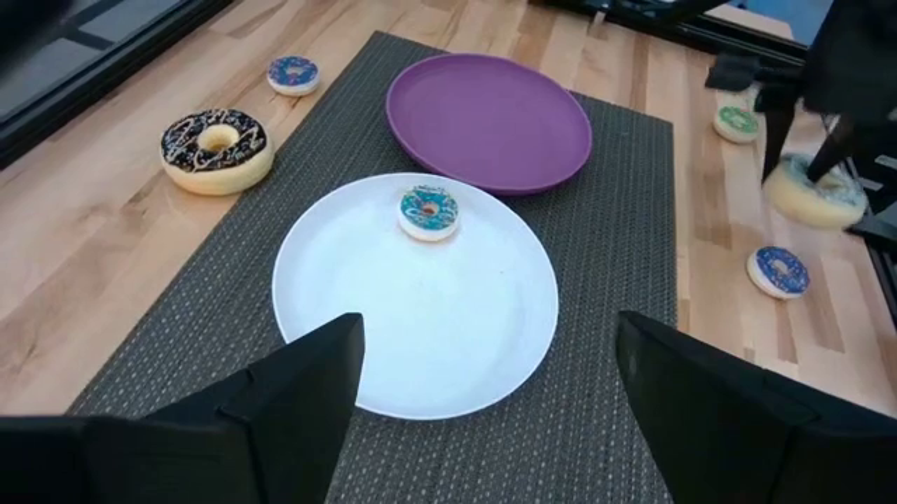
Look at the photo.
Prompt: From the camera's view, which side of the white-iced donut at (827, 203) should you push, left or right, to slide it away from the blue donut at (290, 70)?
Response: left

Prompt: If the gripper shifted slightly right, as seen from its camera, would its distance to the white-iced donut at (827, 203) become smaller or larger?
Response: smaller

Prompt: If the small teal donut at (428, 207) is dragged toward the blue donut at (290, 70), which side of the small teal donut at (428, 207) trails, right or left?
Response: right

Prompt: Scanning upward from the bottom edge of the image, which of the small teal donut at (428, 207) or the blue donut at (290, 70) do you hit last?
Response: the blue donut

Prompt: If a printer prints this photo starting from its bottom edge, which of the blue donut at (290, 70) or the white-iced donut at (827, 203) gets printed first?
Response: the white-iced donut

